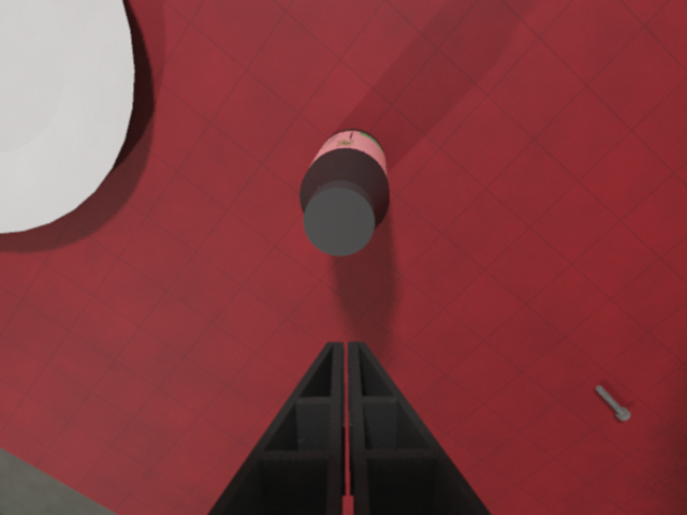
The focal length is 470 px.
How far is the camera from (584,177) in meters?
0.31

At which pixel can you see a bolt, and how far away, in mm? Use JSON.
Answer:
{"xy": [615, 406], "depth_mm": 373}

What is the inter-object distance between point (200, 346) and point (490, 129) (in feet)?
0.90

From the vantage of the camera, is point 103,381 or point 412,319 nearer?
point 412,319

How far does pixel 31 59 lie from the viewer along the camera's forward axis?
11.92 inches

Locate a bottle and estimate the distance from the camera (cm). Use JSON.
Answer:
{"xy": [342, 196], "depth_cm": 19.2}

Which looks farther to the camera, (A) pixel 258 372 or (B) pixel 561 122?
(A) pixel 258 372

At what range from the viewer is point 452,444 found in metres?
0.41

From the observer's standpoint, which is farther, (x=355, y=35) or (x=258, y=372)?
(x=258, y=372)

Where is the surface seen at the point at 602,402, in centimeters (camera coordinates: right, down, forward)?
(21.0, 11.8, 38.1)

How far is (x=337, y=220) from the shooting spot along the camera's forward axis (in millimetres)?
196

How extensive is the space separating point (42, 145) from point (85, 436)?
0.26m

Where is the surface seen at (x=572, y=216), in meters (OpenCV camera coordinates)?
(0.158, -0.029, 0.324)

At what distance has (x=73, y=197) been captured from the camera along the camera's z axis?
1.047 ft

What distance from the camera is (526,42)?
28.6cm

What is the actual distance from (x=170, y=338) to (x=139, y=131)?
0.538 feet

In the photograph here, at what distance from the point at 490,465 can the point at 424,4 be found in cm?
36.7

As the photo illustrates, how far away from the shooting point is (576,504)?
1.389 ft

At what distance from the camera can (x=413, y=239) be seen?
13.30 inches
